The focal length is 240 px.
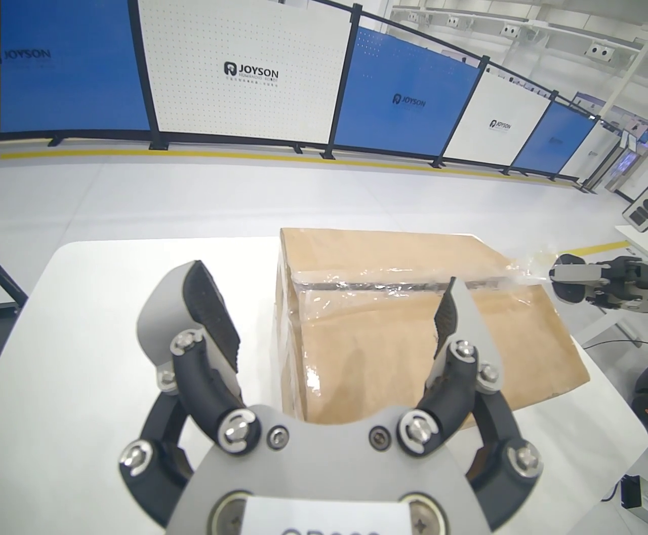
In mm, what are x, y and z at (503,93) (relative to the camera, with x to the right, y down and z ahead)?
(1940, -1951, 2544)

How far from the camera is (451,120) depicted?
8.627 feet

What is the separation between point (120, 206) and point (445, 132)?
123.18 inches

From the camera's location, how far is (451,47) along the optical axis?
2.093 m

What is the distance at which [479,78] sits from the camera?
7.759 ft

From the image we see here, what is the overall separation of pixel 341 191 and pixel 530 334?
6.368ft

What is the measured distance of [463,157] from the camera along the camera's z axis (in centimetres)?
305.6

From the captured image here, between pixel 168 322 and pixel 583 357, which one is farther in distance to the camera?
pixel 583 357

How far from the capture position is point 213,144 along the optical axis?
2063 mm

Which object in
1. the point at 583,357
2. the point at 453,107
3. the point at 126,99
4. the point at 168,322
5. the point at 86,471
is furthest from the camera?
the point at 453,107

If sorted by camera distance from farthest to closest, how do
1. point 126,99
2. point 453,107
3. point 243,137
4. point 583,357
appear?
1. point 453,107
2. point 243,137
3. point 126,99
4. point 583,357

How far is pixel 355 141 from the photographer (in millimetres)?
2469

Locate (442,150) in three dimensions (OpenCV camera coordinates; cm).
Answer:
(134.8, -142.2, 287.9)

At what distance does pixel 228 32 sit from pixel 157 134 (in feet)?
3.008

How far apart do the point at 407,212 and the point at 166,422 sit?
214.9 centimetres

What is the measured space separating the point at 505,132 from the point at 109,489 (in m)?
4.164

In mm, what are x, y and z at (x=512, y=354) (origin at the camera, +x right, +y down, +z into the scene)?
(183, 88, 235)

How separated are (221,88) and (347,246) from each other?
2201 millimetres

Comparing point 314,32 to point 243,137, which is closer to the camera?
point 314,32

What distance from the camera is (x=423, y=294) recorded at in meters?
0.242

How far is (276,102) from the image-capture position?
78.46 inches

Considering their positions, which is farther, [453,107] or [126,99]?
[453,107]

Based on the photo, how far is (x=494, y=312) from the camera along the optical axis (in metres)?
0.256
